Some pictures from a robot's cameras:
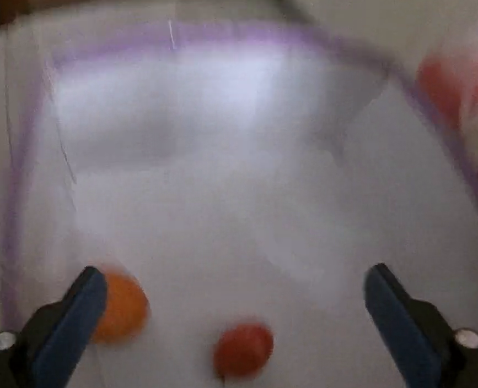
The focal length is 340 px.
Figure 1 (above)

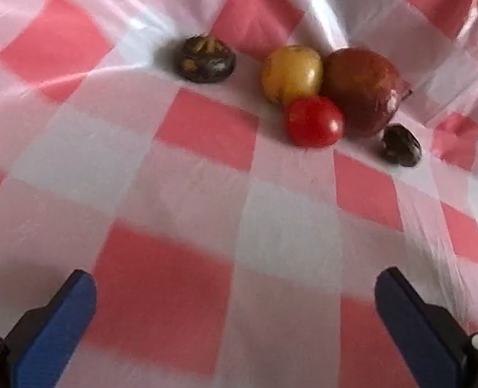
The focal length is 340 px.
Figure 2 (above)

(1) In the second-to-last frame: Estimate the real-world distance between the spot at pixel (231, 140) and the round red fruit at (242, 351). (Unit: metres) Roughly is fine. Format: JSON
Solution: {"answer_m": 0.15}
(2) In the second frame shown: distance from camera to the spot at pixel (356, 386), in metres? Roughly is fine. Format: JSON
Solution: {"answer_m": 0.13}
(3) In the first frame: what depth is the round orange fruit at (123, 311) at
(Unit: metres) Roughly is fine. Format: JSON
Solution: {"answer_m": 0.17}
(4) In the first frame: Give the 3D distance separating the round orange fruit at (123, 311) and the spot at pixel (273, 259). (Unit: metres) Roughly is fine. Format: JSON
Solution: {"answer_m": 0.12}
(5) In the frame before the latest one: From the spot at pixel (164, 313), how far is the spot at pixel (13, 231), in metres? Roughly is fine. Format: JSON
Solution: {"answer_m": 0.13}
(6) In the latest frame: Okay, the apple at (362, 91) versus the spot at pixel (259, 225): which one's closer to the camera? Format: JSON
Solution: {"answer": "spot at pixel (259, 225)"}
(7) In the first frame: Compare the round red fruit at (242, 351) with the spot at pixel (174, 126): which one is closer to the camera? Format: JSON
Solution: {"answer": "round red fruit at (242, 351)"}
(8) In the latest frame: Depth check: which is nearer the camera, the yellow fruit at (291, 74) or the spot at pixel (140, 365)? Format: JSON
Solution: {"answer": "spot at pixel (140, 365)"}
